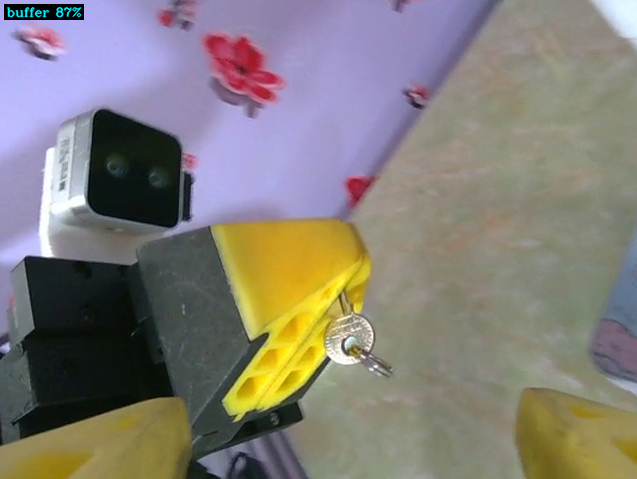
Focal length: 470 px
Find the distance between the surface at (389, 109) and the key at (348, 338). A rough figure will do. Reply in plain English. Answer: distance from the surface at (389, 109) to the key at (348, 338) is roughly 0.64 m
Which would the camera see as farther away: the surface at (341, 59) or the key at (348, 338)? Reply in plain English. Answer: Between the surface at (341, 59) and the key at (348, 338), the one lying at greater depth is the surface at (341, 59).
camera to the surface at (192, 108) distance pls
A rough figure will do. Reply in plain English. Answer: The depth at the surface at (192, 108) is 0.62 m.
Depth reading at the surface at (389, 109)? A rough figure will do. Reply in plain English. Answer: The camera sees the surface at (389, 109) at a depth of 0.72 m.
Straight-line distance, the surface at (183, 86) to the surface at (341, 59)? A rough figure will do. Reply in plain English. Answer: The vector from the surface at (183, 86) to the surface at (341, 59) has a length of 0.23 m.
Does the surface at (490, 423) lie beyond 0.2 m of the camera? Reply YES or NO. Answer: YES
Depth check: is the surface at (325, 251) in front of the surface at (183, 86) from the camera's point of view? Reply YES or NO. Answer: YES
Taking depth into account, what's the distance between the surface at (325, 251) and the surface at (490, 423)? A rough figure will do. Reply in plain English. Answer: In the real scene, the surface at (325, 251) and the surface at (490, 423) are separated by 0.24 m, point to point.
